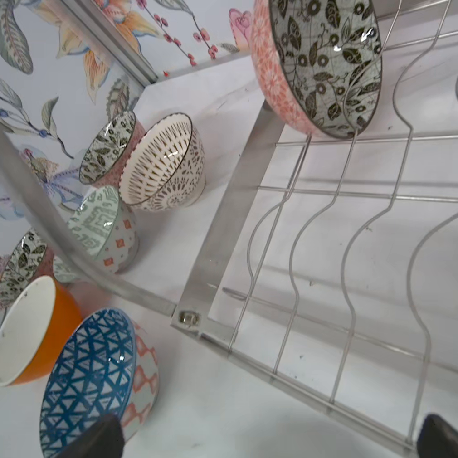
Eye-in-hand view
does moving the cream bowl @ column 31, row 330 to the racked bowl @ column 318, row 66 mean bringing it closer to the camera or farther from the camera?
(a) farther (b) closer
(b) closer
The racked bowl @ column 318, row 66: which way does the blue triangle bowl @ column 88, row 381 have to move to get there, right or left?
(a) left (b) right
(b) right
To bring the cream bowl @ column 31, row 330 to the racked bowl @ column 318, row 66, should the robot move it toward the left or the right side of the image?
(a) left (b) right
(b) right
